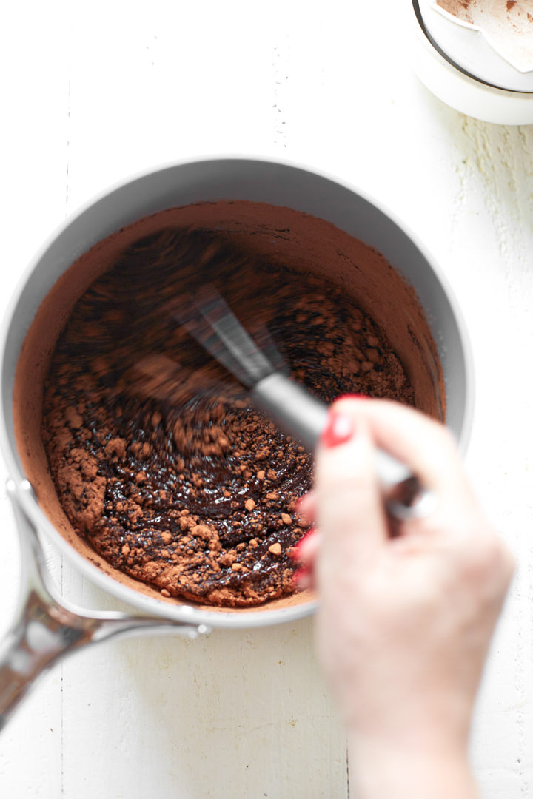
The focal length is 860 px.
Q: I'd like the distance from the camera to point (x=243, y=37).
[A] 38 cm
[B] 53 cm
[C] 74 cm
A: [A]
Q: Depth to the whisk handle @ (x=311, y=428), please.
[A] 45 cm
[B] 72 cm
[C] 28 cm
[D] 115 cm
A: [C]
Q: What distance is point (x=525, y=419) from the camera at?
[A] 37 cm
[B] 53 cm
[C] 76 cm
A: [A]
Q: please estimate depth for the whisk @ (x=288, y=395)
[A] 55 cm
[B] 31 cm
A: [B]
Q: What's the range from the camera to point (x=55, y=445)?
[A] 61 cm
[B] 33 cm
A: [B]
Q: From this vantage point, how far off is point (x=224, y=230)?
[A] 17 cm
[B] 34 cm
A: [B]
